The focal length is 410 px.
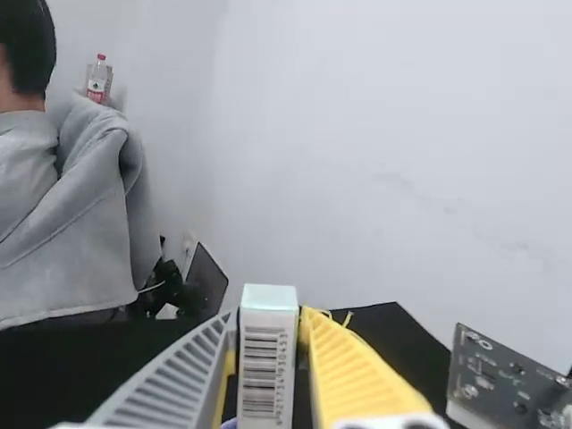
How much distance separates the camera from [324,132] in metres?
0.921

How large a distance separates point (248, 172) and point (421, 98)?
0.530 metres

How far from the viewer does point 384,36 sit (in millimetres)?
809

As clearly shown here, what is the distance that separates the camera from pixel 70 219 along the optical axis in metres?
0.562

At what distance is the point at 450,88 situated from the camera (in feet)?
2.262

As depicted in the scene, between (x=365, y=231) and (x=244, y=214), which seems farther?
(x=244, y=214)

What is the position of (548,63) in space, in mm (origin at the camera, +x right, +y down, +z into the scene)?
(378, -207, 564)

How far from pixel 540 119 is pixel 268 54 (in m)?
0.687

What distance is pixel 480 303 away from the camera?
0.644 metres

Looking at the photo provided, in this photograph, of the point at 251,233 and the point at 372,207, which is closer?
the point at 372,207

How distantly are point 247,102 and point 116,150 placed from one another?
0.609m

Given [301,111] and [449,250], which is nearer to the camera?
[449,250]

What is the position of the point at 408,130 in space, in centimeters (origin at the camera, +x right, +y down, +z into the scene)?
(24.4, -15.0, 75.3)

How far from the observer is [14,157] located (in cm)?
53.4

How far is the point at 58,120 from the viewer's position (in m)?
0.646

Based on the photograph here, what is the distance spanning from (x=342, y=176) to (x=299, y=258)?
0.769ft

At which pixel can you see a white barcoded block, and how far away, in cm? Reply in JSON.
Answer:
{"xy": [265, 362], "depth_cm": 12.4}

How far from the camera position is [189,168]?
136.4 cm
